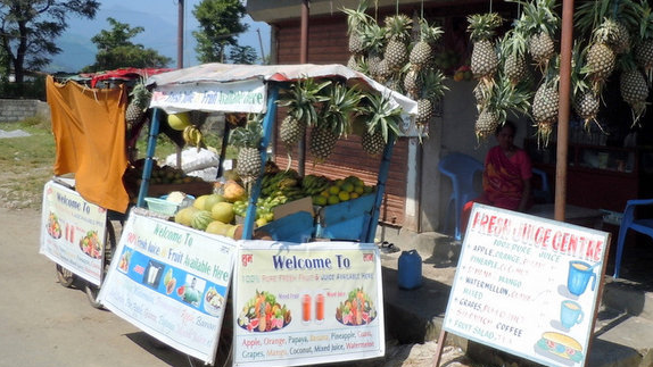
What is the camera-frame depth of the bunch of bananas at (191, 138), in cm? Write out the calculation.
Edges: (193, 124), (193, 147)
True span across the view ≈ 23.4 cm
Span in pixels = 147 − 124 = 23 px
Focal length ≈ 700 px
Depth = focal length × true span / span in pixels = 700 × 23.4 / 23 = 712.2 cm
